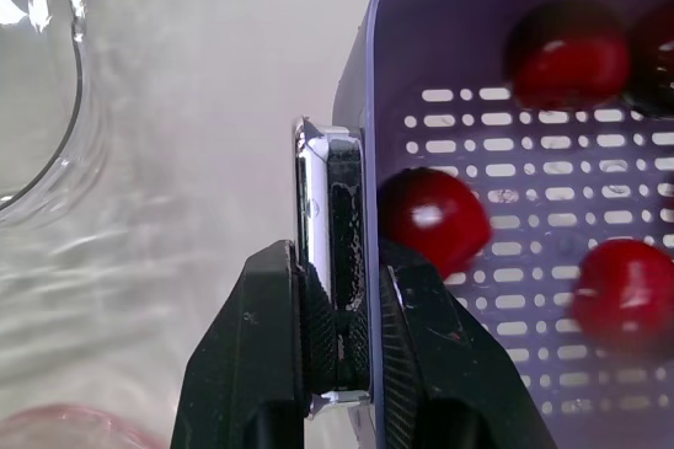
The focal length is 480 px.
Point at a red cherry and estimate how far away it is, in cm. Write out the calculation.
Position in the image: (567, 53)
Endpoints: (566, 0), (566, 108)
Size in the image = 108 - 0 = 108 px
True size ≈ 2.7 cm
Depth = focal length * true size / size in the image = 480 * 2.7 / 108 = 12.0 cm
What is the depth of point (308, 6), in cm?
20.3
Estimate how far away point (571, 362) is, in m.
0.140
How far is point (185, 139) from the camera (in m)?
0.191
